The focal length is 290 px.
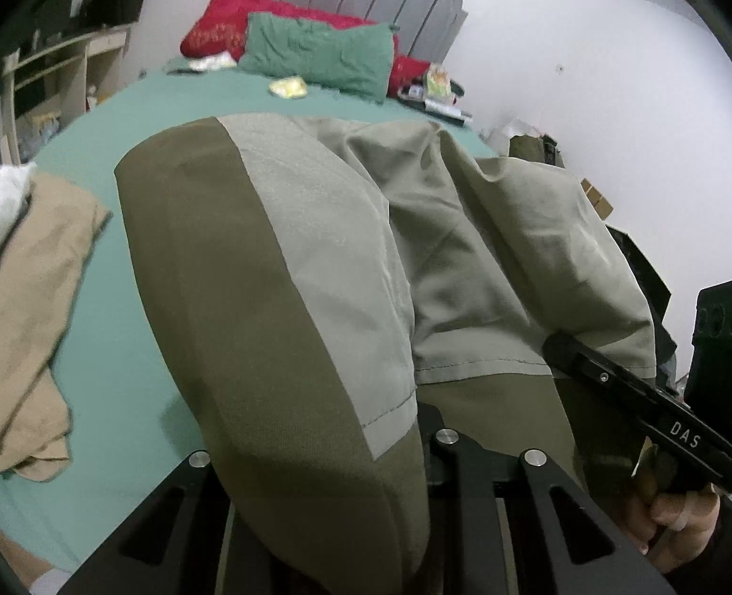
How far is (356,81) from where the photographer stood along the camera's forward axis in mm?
839

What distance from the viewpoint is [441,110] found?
106.0 centimetres

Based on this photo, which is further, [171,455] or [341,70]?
[341,70]

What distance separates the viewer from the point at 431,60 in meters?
1.32

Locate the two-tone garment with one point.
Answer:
(284, 297)

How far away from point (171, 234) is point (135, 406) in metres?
0.19

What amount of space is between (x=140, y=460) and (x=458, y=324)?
0.24 m

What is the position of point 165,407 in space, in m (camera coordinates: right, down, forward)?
(-0.152, 0.083, 0.173)

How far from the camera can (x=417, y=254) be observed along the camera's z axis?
0.509 feet

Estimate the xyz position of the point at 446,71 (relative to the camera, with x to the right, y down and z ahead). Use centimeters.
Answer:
(39.2, -110.3, 108.0)

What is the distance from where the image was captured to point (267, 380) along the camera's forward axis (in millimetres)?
53

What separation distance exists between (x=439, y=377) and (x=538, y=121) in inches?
101.14

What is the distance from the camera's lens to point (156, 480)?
136 millimetres

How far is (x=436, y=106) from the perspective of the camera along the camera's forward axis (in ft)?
3.46

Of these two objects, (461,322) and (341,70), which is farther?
(341,70)

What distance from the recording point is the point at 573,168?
160.8cm

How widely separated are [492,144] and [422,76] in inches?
42.94

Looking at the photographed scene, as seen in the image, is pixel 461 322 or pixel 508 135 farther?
pixel 508 135
